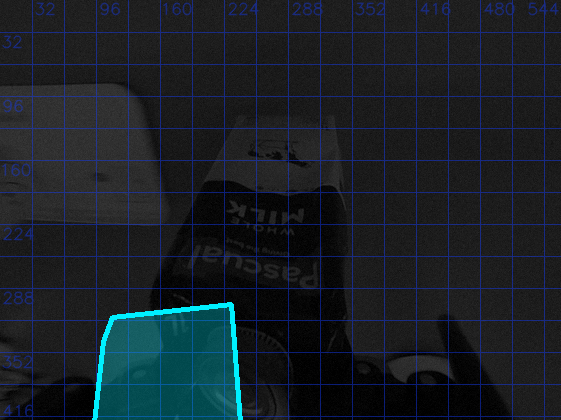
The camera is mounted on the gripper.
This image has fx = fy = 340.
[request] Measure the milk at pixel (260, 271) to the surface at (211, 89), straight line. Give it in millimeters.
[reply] 371mm
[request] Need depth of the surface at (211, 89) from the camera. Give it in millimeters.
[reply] 428mm
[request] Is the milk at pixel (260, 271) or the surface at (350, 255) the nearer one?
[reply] the milk at pixel (260, 271)
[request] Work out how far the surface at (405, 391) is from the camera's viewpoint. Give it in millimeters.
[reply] 106mm
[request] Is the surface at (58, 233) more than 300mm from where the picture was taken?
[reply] yes
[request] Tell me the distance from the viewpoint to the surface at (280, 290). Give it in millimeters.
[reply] 106mm
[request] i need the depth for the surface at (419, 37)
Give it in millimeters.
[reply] 360mm
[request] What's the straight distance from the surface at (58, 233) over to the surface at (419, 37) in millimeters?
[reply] 656mm
